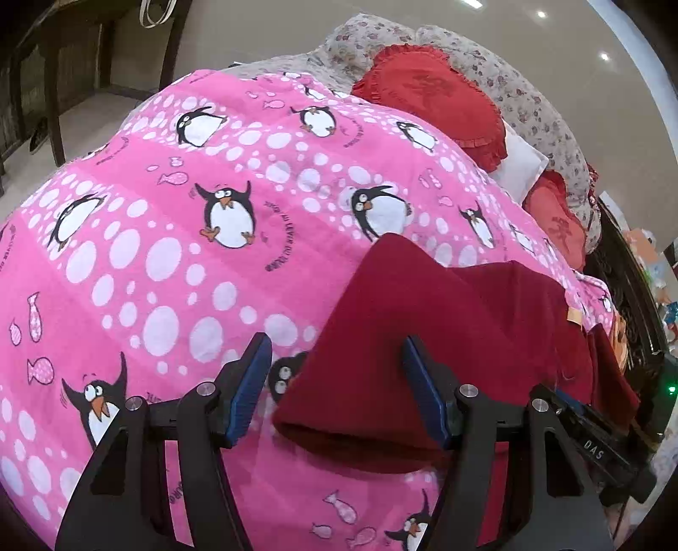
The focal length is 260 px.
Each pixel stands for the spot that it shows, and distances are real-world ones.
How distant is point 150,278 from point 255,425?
9.0 cm

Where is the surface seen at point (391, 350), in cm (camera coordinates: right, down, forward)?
(2.9, 3.8, 12.9)

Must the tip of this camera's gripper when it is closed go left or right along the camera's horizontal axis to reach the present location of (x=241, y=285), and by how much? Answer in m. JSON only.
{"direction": "left", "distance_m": 0.049}

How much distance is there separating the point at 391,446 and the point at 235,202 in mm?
168

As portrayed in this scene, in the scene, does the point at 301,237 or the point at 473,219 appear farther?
the point at 473,219

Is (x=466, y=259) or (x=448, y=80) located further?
(x=448, y=80)

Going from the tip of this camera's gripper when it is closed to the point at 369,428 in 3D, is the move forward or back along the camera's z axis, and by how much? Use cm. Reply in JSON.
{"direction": "back", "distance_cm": 2.4}

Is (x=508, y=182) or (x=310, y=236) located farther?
(x=508, y=182)

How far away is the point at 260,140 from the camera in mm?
183

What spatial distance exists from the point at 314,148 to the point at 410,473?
0.248 meters

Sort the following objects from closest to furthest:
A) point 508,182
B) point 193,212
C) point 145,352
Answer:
point 145,352 < point 193,212 < point 508,182

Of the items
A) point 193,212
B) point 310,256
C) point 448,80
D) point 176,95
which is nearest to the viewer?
point 193,212

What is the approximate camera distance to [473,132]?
18.99 inches

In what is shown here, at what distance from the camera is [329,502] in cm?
10.1

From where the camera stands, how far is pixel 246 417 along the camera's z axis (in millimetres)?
76

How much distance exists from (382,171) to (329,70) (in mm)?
676

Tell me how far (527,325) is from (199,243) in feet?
0.910

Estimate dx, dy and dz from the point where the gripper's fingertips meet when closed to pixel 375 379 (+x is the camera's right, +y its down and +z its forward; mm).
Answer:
(20, 15, -10)

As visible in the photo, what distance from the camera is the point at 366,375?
12.0 centimetres

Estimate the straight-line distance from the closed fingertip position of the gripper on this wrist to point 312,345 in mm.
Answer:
16

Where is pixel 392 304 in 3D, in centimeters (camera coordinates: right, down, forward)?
(3.2, 1.5, 14.1)

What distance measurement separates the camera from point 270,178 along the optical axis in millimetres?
176

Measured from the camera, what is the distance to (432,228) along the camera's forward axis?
203mm

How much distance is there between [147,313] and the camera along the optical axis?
4.00 inches

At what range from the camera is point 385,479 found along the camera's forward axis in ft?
0.390

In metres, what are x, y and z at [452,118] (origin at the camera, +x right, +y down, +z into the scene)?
(0.273, -0.370, 0.482)

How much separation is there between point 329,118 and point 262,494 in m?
0.283
